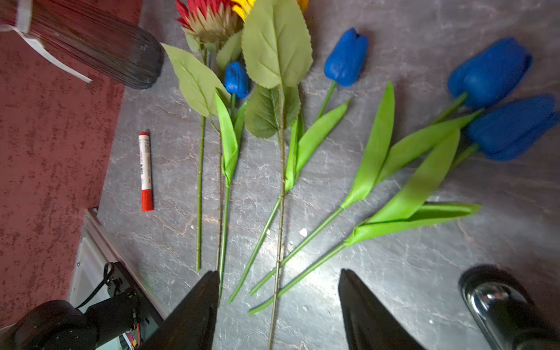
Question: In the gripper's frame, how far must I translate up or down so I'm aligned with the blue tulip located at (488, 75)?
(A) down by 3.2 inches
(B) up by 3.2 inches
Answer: (B)

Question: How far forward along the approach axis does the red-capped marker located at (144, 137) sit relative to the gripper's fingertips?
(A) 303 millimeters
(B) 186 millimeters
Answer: (A)

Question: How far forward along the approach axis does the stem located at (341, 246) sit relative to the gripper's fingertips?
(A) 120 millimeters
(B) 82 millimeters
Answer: (B)

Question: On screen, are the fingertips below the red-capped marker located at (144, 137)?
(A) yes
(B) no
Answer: (A)

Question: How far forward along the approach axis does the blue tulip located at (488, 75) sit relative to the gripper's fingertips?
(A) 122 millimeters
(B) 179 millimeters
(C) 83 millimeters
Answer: (C)

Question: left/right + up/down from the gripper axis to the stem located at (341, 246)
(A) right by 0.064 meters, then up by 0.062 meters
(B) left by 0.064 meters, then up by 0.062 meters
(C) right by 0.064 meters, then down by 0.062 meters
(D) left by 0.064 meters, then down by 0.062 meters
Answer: (C)

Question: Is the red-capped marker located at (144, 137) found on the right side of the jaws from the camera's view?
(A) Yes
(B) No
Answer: (B)

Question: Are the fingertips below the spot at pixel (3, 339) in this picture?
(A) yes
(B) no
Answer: (B)

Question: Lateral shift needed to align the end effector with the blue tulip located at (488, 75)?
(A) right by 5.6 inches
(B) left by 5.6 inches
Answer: (A)

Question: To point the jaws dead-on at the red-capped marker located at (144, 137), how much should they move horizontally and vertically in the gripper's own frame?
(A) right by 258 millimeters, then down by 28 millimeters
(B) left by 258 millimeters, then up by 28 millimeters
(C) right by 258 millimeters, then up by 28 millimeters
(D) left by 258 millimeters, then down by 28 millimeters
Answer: (D)

